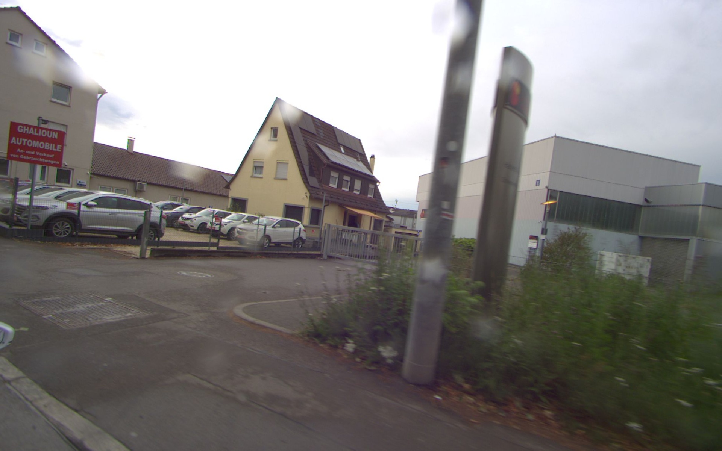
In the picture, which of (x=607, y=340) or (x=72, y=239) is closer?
(x=607, y=340)

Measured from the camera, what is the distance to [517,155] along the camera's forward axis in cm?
520

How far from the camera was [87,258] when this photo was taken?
8.97 m

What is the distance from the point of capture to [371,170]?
4147 cm

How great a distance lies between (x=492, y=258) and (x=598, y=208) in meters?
37.8

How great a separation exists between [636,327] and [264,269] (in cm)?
937

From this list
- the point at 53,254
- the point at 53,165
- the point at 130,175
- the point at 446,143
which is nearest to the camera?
the point at 446,143

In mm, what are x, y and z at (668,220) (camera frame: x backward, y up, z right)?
(-34564, 1359, 28526)

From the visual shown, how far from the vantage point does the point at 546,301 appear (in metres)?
4.70

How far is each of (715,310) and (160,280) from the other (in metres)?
8.30

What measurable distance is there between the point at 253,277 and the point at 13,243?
621 cm

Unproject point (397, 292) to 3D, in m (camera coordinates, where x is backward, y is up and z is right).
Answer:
(-4.59, -0.68, 0.43)

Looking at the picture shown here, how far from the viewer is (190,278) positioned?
7937mm

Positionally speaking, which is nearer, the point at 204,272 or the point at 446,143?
the point at 446,143

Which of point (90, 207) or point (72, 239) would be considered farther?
point (90, 207)

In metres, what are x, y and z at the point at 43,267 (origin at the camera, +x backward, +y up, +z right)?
(-7.12, -0.59, -6.12)

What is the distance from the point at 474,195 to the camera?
49187mm

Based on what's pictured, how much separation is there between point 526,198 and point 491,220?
3662cm

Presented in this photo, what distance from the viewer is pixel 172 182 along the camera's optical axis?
37887 mm

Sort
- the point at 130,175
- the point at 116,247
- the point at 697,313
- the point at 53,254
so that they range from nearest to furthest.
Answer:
the point at 697,313, the point at 53,254, the point at 116,247, the point at 130,175

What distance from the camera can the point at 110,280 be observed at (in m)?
6.74

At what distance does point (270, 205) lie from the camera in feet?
93.9

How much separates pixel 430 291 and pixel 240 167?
96.5 ft
